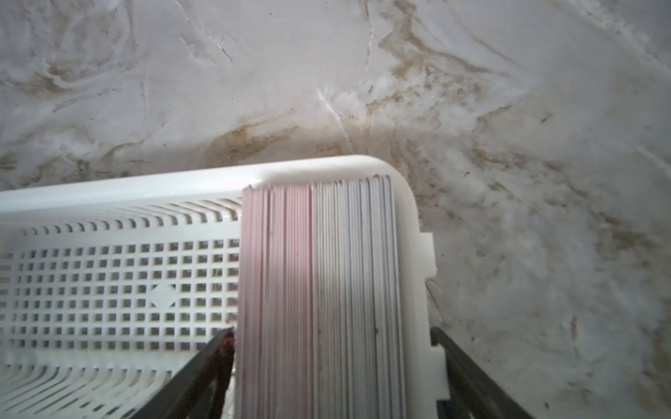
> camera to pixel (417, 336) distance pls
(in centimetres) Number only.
6.5
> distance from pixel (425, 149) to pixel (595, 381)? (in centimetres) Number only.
12.0
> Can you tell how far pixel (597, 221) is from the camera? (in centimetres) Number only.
10.8
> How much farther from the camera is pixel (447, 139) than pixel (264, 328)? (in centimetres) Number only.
5.2
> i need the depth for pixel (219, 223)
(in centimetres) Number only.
13.6
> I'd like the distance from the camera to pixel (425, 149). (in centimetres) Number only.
12.4
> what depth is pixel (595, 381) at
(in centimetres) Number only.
10.1
